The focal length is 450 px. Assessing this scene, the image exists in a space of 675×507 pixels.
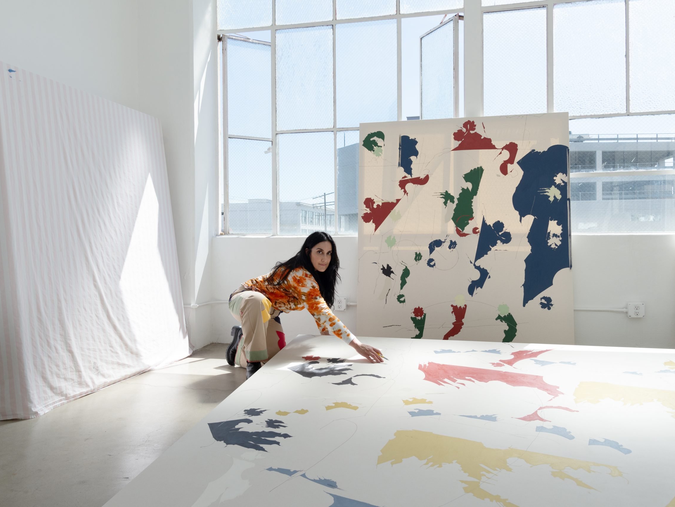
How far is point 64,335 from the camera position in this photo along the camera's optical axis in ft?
8.55

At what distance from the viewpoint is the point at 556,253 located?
304 centimetres

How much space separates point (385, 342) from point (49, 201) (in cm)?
209

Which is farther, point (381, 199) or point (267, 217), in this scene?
point (267, 217)

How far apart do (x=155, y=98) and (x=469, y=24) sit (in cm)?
259

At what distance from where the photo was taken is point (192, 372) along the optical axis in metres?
3.13

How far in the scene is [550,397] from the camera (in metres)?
1.71

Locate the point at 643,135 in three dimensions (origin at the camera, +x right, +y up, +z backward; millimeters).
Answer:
(2234, 859, -3221)

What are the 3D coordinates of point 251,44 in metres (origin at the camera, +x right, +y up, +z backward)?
(-0.75, 1.82, -3.95)

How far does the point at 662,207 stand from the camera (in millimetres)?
3183

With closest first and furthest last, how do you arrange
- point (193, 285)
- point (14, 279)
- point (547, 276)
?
point (14, 279), point (547, 276), point (193, 285)

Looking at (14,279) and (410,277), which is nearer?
(14,279)

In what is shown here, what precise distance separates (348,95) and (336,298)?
1697 mm

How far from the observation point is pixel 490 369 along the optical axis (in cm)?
207

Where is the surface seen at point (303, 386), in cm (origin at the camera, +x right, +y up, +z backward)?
(-14, -56, -189)

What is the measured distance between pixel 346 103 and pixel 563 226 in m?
1.97

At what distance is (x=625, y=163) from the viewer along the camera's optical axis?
3.24 meters

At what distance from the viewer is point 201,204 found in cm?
378

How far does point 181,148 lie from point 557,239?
2964 millimetres

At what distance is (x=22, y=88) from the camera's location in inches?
98.9

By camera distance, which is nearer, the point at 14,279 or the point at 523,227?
the point at 14,279

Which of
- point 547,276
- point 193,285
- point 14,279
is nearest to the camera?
point 14,279

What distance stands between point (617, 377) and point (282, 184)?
9.44 ft
